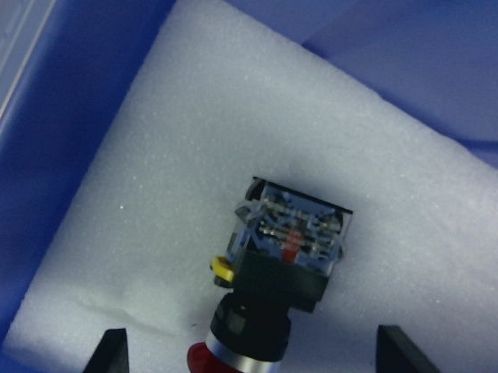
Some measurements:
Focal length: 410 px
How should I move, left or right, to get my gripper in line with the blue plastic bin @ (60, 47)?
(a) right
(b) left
(b) left
